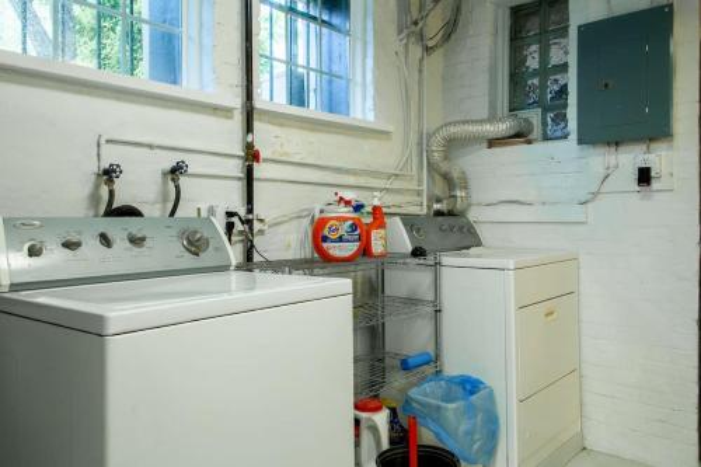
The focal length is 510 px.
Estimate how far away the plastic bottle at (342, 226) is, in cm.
200.8
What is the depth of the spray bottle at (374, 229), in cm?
214.8
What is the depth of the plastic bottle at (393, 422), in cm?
222.5
